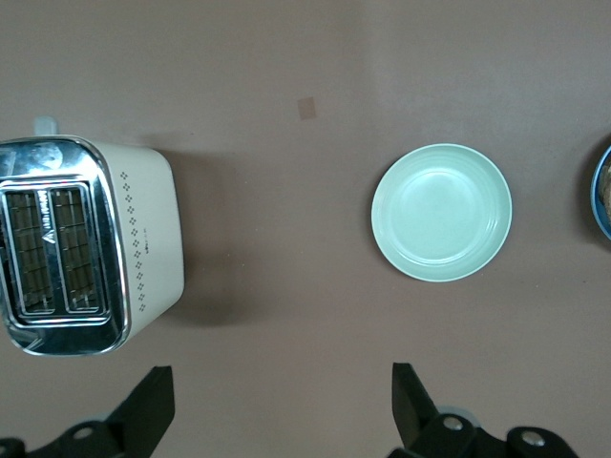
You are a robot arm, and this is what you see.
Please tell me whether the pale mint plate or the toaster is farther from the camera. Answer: The pale mint plate lies farther out.
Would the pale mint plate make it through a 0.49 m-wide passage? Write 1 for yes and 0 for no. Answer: 1
